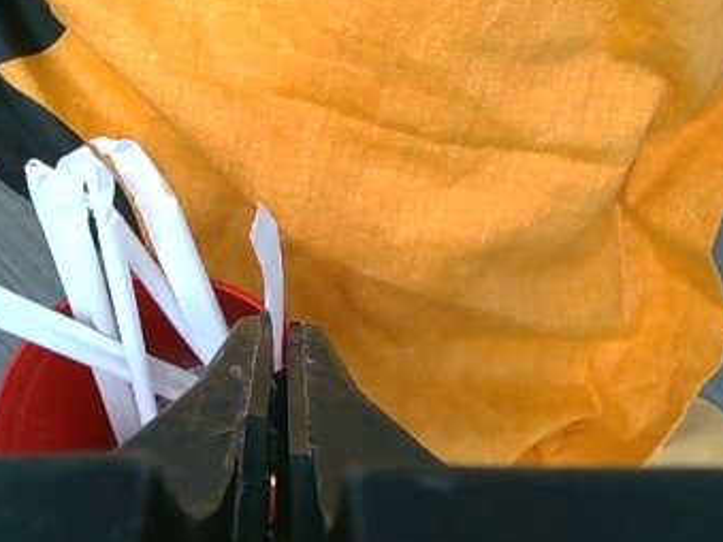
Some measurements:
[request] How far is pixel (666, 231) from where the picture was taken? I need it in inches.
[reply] About 11.7 in
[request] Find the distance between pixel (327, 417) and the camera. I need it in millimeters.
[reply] About 98 mm
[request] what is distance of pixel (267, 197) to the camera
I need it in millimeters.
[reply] About 267 mm
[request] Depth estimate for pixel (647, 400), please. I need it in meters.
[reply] About 0.338 m
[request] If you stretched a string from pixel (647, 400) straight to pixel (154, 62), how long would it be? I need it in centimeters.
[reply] About 22.7 cm
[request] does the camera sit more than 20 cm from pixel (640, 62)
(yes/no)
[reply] Yes
